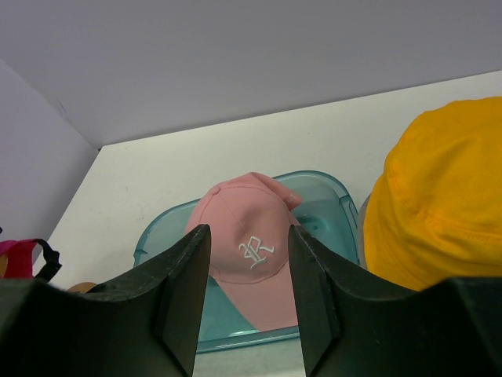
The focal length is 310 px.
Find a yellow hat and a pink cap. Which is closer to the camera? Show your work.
Yellow hat: at (439, 196), depth ≈ 23.4 cm
Pink cap: at (249, 236), depth ≈ 42.7 cm
Depths: 23.4 < 42.7
Closer to the camera: yellow hat
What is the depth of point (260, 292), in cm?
44.0
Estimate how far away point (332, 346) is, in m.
0.069
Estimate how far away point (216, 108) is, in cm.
78.5
